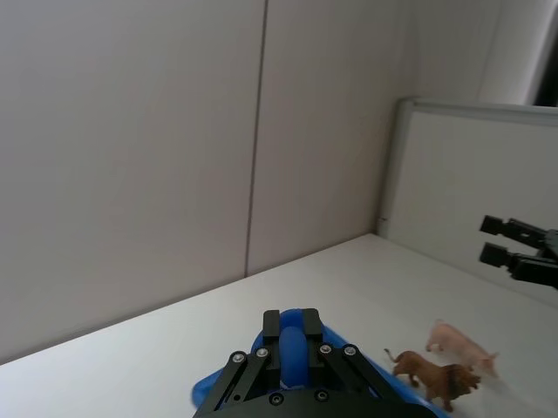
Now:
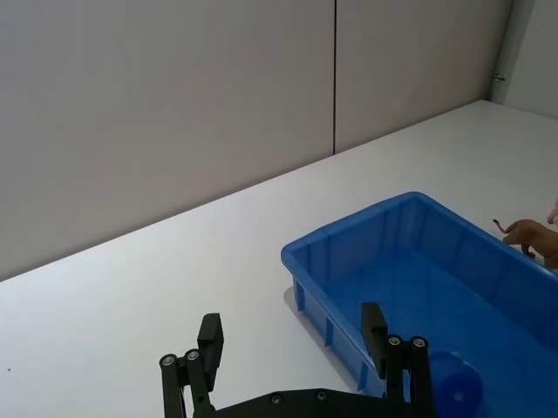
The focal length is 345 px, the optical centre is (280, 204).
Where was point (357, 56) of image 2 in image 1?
[270, 192]
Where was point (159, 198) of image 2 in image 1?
[53, 320]
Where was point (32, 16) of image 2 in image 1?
out of view
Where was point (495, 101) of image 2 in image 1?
[381, 235]
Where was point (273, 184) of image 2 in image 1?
[183, 305]
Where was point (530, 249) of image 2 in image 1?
[415, 378]
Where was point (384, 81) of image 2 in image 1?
[293, 214]
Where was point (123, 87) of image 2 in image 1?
[41, 204]
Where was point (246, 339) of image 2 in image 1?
out of view
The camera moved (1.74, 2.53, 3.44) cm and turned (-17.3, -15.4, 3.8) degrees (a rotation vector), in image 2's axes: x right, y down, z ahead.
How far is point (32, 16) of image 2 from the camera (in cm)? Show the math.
In image 1: out of view, so can't triangulate
Estimated depth ~ 32.0 cm
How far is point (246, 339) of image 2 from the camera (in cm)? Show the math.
In image 1: out of view, so can't triangulate
Estimated depth ~ 33.0 cm
